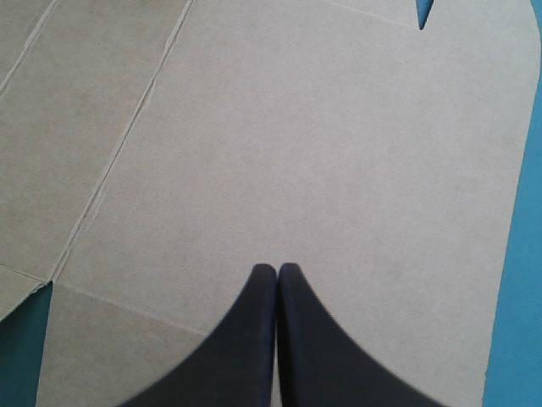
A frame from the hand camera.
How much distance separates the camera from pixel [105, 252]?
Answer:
0.277 m
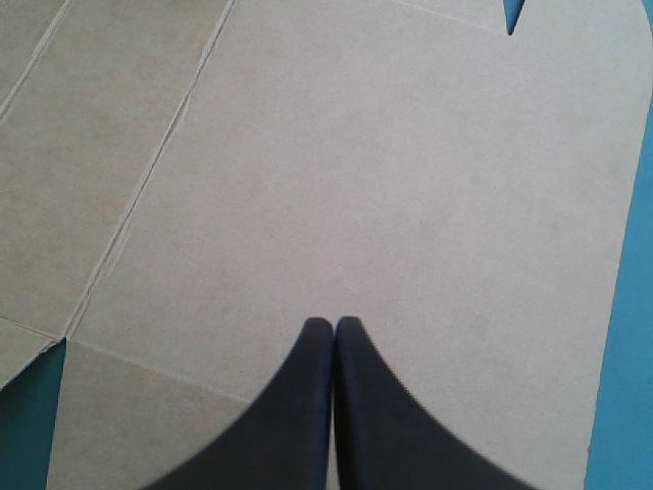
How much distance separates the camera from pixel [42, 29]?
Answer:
0.321 m
